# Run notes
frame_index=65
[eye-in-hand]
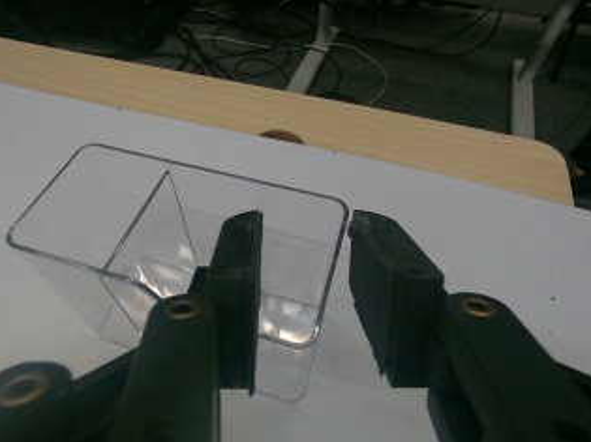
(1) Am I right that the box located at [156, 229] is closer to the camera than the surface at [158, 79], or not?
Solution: Yes.
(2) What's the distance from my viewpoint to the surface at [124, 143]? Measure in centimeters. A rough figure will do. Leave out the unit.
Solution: 33
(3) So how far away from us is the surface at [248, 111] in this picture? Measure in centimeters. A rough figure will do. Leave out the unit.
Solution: 40
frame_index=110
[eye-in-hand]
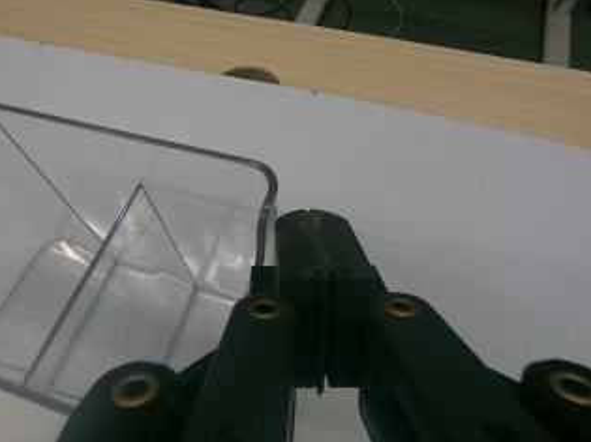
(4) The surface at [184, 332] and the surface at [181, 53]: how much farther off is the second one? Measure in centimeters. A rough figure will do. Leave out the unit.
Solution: 13
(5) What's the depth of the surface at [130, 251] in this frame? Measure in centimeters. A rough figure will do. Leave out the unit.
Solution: 19
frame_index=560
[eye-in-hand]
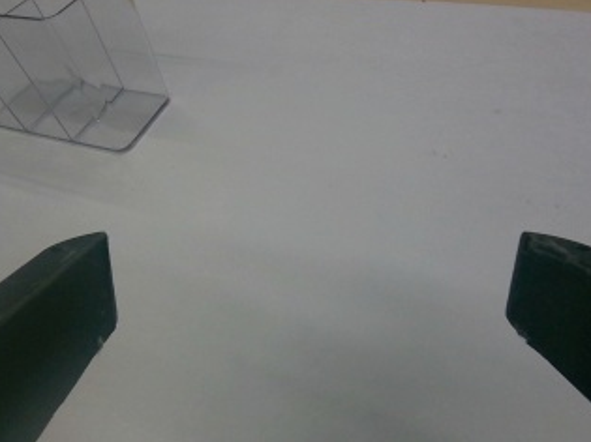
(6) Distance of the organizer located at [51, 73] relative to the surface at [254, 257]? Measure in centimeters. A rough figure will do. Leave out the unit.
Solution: 14
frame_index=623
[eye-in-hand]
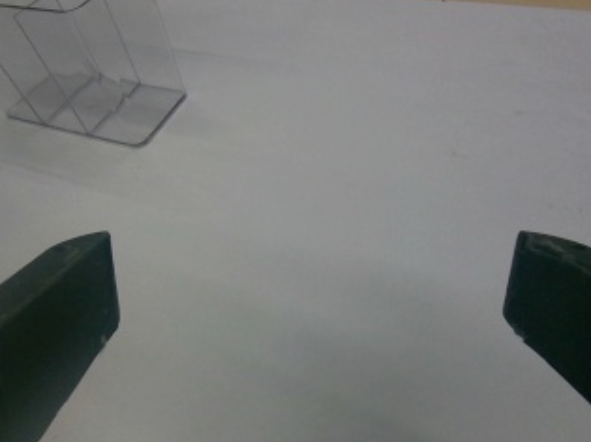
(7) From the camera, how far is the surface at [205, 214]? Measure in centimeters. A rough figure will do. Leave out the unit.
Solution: 21
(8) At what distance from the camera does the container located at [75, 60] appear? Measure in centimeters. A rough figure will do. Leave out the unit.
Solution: 20
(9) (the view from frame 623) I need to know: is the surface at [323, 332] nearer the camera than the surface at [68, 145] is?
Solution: Yes.
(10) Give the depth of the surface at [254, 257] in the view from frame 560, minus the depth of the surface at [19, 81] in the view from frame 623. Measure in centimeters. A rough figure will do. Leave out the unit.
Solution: -4
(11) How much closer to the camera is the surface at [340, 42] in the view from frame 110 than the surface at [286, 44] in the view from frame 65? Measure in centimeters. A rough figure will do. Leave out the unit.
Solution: 133
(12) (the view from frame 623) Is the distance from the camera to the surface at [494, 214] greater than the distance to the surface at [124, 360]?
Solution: Yes.
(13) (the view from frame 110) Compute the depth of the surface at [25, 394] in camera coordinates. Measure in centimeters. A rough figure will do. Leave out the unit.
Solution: 16
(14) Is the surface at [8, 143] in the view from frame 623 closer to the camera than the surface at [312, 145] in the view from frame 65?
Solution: Yes.
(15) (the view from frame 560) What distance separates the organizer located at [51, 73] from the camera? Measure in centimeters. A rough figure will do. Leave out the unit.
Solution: 21
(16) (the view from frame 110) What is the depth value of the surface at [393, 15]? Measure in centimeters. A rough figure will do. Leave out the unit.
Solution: 137
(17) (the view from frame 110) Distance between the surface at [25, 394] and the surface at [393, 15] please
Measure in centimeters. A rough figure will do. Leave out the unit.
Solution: 149
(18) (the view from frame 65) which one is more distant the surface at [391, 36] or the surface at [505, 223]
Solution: surface at [391, 36]
